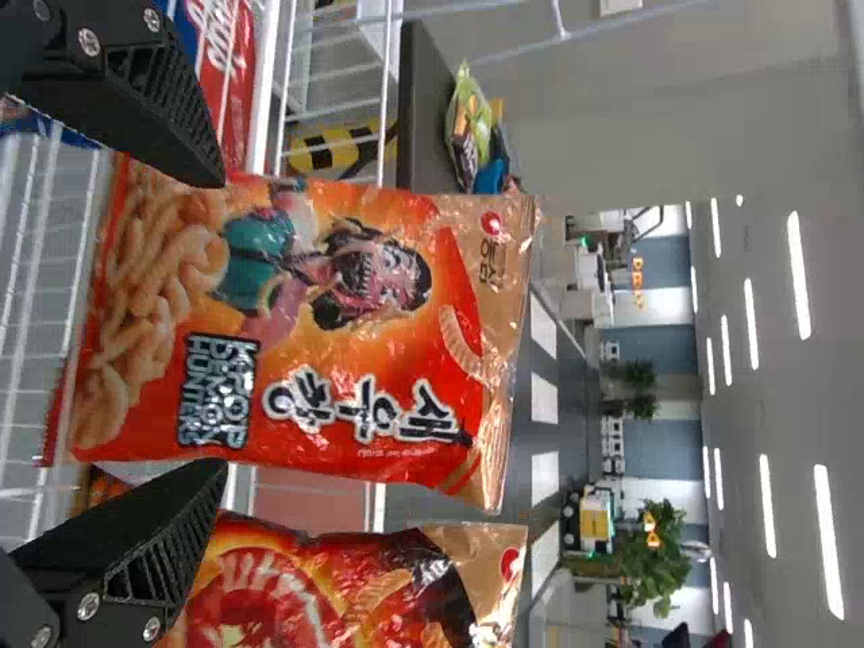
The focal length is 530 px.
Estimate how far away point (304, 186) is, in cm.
27.1
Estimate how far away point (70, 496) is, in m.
0.237
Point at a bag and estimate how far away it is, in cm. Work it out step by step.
Location: (319, 327)
Edges: (88, 302), (514, 353)
Size in pixels = √((514 − 88)² + (353 − 302)²) = 429 px
Real size ≈ 20.9 cm
Depth = focal length × real size / size in pixels = 530 × 20.9 / 429 = 25.8 cm
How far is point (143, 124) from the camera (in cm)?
12.5
